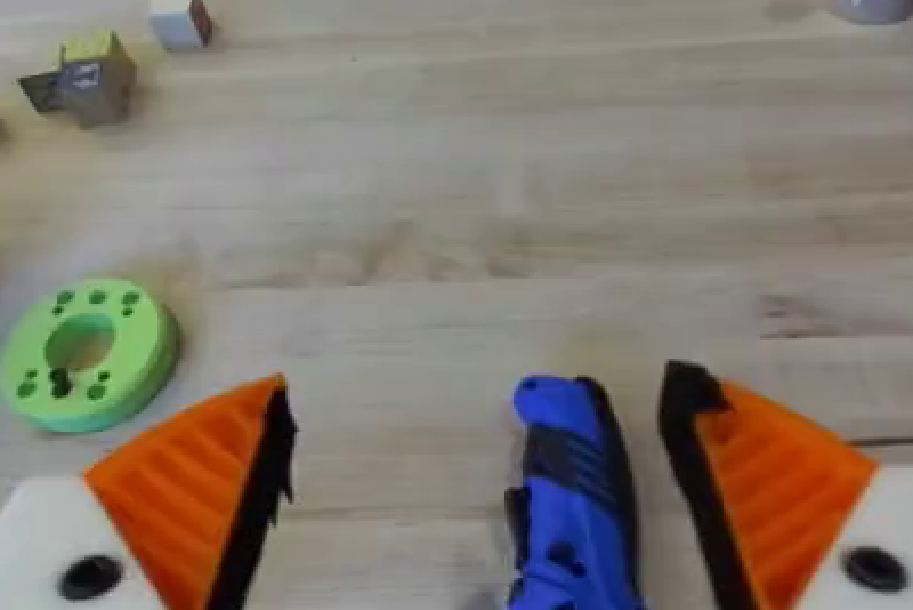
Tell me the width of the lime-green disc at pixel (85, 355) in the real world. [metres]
0.091m
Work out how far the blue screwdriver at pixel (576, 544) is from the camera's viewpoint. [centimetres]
33.8cm
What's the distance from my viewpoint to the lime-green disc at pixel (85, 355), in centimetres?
45.5cm
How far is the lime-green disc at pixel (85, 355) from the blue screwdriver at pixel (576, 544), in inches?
11.3in
